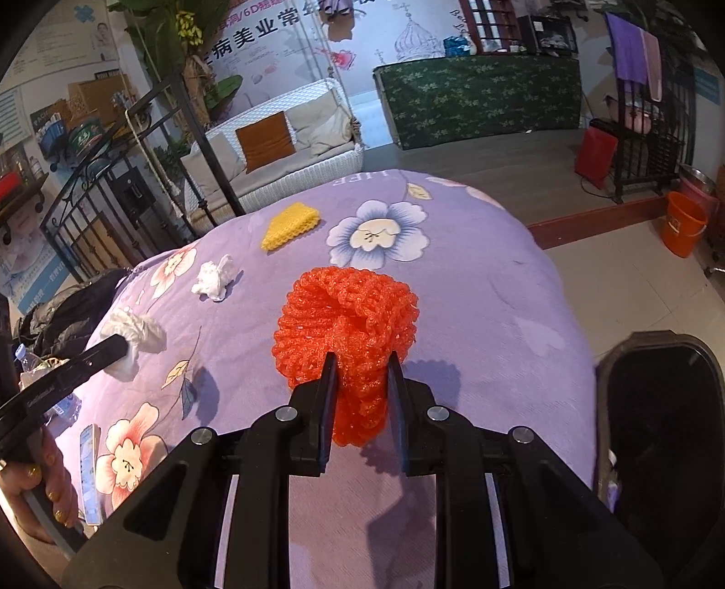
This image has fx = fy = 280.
Pixel (438, 165) or pixel (181, 342): which one is nearer the camera? Reply in plain English. -> It looks like pixel (181, 342) is nearer.
How far is pixel (134, 346) from where the picture was taken? Reply in plain English. -> Looks like 16.1 cm.
Depth reading at pixel (491, 410)? Reply in plain English. -> 16.3 cm, roughly.
Tell which is farther away: pixel (348, 409) or pixel (424, 140). Reply in plain English. -> Pixel (424, 140) sits farther back.
Need depth of pixel (455, 61) from the camera. Reply in plain English. -> Depth: 151.9 cm.
Q: distance between pixel (455, 61) and pixel (438, 165)? Reply in plain English. -> About 95.8 cm apart.
